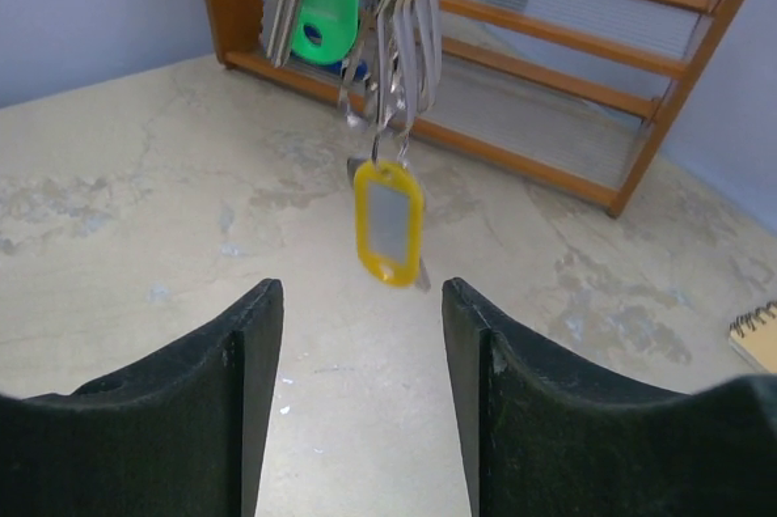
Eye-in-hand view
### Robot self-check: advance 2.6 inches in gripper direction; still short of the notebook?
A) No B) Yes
B

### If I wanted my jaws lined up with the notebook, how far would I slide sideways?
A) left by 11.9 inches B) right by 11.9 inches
B

